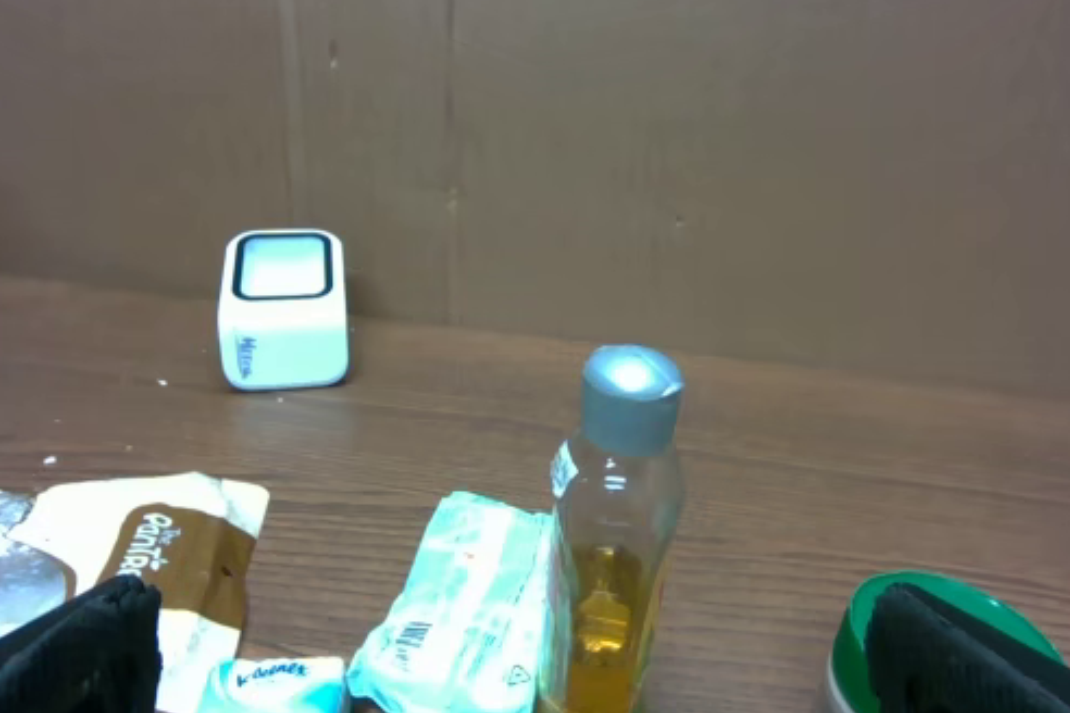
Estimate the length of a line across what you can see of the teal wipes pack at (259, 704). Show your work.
Real size: about 5.5 cm
Opposite edges: (198, 704), (346, 704)
Size in the image = 346 - 198 = 148 px
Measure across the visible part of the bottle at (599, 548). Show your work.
Real size: about 3.6 cm
Opposite edges: (551, 545), (663, 554)
Size in the image = sqrt((663 - 551)^2 + (554 - 545)^2) = 112 px
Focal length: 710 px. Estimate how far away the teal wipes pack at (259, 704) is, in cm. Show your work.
Distance from the camera = focal length * real size / size in the image = 710 * 5.5 / 148 = 26.4 cm
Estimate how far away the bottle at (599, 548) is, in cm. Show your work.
Distance from the camera = focal length * real size / size in the image = 710 * 3.6 / 112 = 22.8 cm
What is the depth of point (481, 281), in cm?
62.9
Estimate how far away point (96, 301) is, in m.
0.66
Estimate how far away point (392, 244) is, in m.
0.63
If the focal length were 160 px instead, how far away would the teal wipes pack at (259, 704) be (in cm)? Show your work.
Distance from the camera = focal length * real size / size in the image = 160 * 5.5 / 148 = 5.9 cm
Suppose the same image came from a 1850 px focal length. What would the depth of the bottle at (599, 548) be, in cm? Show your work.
Distance from the camera = focal length * real size / size in the image = 1850 * 3.6 / 112 = 59.5 cm
